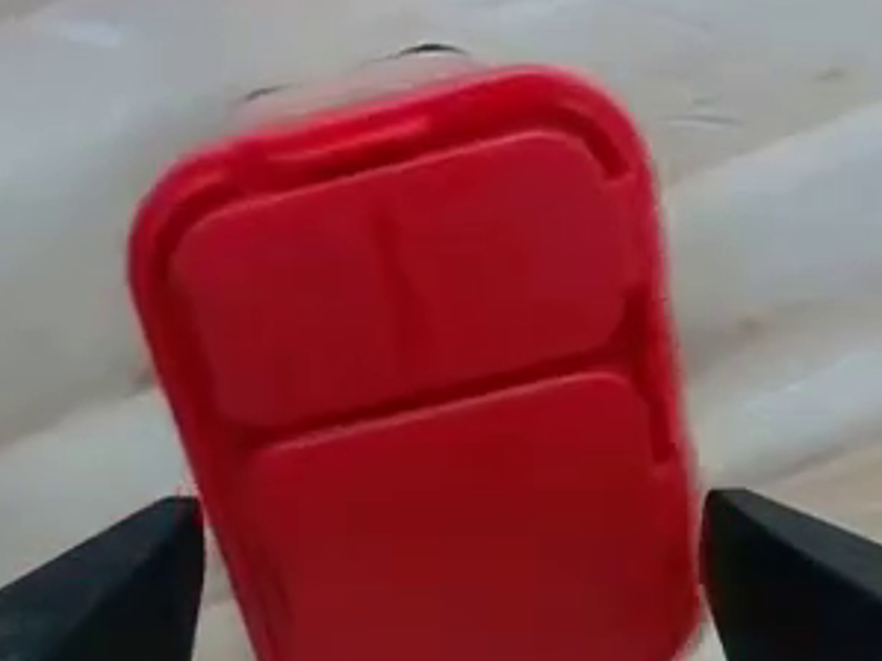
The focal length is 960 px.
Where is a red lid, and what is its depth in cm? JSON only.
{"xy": [393, 255], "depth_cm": 8.9}
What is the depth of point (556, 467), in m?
0.096
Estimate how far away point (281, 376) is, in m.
0.093
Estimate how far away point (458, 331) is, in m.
0.092
